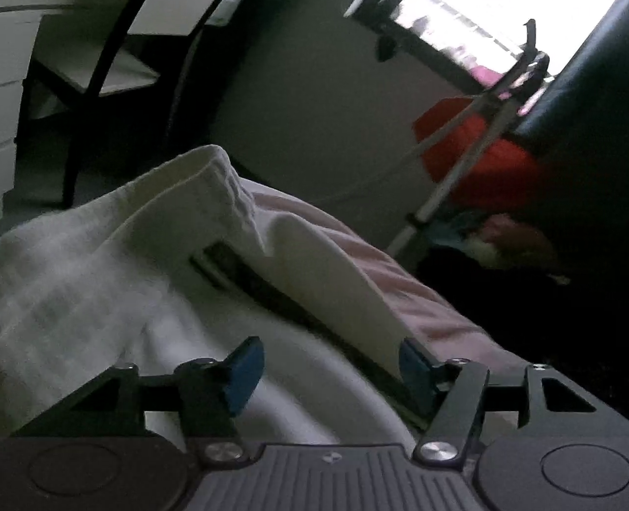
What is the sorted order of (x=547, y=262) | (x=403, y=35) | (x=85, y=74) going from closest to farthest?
(x=85, y=74), (x=547, y=262), (x=403, y=35)

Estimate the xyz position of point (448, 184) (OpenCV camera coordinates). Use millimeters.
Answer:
(323, -172, 830)

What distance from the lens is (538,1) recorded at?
1.048 m

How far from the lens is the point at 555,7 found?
1020mm

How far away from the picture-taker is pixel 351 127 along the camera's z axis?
137.9cm

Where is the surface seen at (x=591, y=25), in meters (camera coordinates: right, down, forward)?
(1.154, -0.988, 0.971)

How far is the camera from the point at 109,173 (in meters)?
1.207

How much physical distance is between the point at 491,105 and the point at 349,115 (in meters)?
0.690

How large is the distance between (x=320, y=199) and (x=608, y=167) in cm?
118.0

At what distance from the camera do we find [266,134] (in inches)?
59.78

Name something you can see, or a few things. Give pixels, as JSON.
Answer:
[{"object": "bed", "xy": [379, 273]}, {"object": "dark striped band", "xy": [251, 278]}, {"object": "white garment", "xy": [84, 288]}]

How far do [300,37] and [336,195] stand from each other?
69.6cm

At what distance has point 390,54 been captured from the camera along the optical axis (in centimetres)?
122.7

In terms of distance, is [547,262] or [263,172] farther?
[263,172]

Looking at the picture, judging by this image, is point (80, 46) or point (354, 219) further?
point (354, 219)

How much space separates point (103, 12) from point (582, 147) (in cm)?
156.5

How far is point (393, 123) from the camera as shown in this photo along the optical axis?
1314 mm

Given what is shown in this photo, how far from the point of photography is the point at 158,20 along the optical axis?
0.776 metres
